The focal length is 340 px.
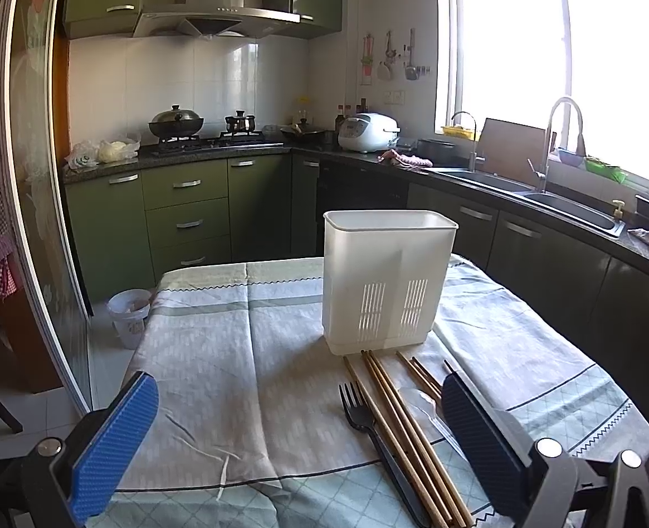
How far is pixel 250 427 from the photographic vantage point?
28.3 centimetres

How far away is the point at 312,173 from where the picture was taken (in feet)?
5.86

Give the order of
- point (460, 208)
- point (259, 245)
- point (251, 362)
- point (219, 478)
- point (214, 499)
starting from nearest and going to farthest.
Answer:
point (214, 499)
point (219, 478)
point (251, 362)
point (460, 208)
point (259, 245)

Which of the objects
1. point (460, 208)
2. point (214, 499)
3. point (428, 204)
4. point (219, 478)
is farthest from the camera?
point (428, 204)

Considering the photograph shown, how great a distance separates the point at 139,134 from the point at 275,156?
89.0 centimetres

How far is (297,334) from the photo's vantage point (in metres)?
0.43

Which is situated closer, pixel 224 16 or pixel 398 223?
pixel 398 223

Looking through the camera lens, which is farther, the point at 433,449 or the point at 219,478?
the point at 433,449

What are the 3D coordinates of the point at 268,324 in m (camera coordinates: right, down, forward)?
(-0.073, 0.079, 0.438)

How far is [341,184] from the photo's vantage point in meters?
1.60

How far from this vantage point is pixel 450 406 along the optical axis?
99mm

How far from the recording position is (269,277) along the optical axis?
56.5 cm

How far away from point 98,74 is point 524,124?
2329 millimetres

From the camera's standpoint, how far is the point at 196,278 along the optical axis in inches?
21.50

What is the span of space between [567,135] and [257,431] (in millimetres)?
1688

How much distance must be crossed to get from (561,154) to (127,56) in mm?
2396

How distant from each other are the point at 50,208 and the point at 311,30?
6.399 feet

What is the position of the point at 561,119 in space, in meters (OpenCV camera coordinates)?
(1.106, -0.676, 1.206)

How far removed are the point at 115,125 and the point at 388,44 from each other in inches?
68.50

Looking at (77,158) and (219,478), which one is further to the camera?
(77,158)

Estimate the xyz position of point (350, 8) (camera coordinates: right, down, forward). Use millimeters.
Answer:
(213, -1734, 1855)

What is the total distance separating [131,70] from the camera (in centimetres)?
161.9

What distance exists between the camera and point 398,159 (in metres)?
1.30
